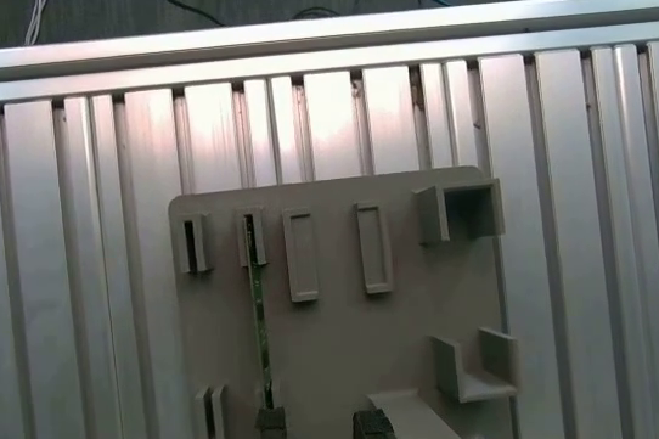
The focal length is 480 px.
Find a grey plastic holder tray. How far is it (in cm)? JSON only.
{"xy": [379, 265], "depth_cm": 30.4}
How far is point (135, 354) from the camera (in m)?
0.32
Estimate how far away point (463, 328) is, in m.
0.31
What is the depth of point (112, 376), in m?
0.31
